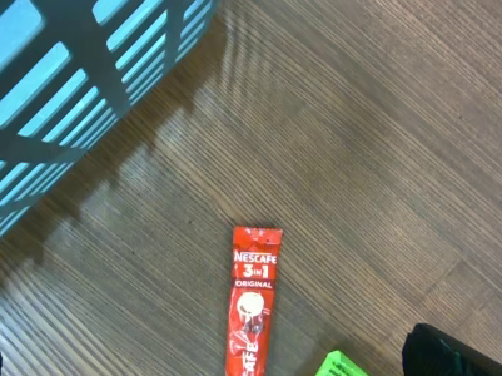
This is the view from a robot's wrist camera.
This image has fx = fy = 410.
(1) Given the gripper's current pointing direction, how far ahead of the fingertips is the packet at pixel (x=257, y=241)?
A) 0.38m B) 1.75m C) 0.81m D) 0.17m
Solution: D) 0.17m
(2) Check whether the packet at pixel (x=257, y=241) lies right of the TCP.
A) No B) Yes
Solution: B) Yes
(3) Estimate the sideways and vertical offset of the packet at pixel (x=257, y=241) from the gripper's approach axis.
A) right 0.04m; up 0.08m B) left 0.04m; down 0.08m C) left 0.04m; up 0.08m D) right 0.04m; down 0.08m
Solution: D) right 0.04m; down 0.08m
